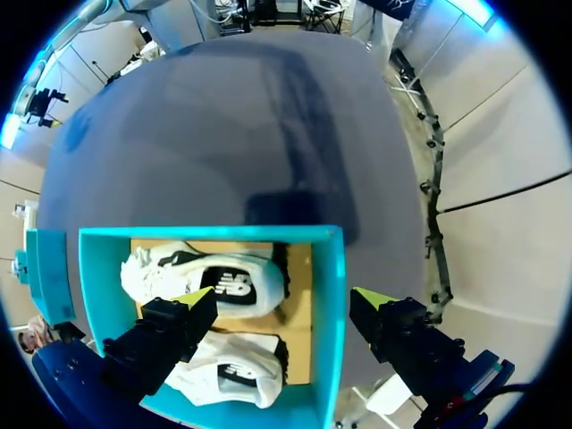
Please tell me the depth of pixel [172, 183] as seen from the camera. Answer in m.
0.313
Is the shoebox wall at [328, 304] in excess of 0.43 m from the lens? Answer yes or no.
no
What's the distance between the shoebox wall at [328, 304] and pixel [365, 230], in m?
0.168
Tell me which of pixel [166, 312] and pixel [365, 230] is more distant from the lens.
pixel [365, 230]
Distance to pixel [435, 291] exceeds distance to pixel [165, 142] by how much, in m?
0.685
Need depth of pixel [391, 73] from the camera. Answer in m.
1.265
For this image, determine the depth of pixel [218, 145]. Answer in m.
0.324
